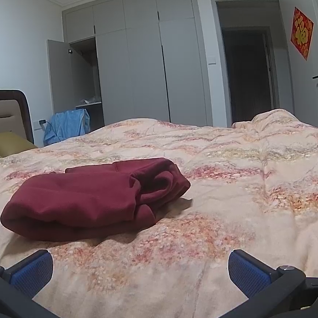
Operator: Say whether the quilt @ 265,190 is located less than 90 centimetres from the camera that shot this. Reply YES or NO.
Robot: YES
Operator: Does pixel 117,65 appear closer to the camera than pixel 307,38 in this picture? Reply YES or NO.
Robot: NO
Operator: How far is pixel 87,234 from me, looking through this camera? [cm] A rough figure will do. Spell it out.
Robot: thirty-two centimetres
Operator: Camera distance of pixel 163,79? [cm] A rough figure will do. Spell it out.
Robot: three hundred nine centimetres
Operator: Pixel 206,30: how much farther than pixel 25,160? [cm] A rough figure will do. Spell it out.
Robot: one hundred eighty-five centimetres
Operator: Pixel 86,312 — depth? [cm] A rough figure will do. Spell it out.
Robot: twenty-one centimetres
